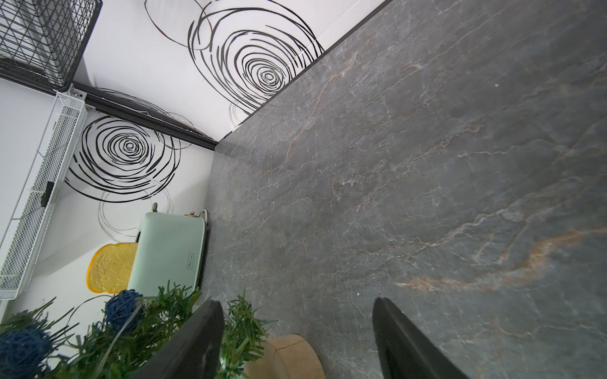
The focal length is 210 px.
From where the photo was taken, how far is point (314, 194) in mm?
313

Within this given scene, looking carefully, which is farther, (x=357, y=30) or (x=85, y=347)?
(x=357, y=30)

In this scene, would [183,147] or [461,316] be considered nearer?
[461,316]

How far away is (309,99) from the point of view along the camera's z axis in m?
0.379

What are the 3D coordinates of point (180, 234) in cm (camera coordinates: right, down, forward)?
(-31.6, 11.6, 57.3)

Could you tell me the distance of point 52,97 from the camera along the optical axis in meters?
0.583

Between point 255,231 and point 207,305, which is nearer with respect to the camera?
point 207,305

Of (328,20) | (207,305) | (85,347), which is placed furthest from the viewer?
(328,20)

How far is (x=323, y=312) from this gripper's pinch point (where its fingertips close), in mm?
187

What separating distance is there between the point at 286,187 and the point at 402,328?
0.308 metres

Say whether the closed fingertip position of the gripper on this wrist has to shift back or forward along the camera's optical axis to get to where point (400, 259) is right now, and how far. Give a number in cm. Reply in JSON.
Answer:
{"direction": "forward", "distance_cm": 10.7}

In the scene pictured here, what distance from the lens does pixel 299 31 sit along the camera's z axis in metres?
0.385

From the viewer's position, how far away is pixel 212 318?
85 mm

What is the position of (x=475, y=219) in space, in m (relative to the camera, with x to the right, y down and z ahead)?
(0.139, 0.022, 0.165)

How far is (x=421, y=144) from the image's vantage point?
210 mm

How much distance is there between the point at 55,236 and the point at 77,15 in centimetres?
54.7

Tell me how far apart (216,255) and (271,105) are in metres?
0.378

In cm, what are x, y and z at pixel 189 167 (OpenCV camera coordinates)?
(-39.9, -7.5, 78.5)

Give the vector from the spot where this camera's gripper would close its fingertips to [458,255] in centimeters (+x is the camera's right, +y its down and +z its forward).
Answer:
(12.8, -0.1, 7.4)

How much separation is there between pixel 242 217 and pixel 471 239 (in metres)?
0.415

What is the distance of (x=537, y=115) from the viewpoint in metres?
0.151

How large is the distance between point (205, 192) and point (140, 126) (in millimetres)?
289

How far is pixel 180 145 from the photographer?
775 mm

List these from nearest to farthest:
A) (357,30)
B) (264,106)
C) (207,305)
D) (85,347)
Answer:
(207,305)
(85,347)
(357,30)
(264,106)

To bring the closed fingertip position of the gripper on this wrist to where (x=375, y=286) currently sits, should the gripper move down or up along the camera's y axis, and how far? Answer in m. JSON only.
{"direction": "down", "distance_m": 0.042}

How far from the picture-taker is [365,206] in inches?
9.60

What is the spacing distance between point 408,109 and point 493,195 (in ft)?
0.369
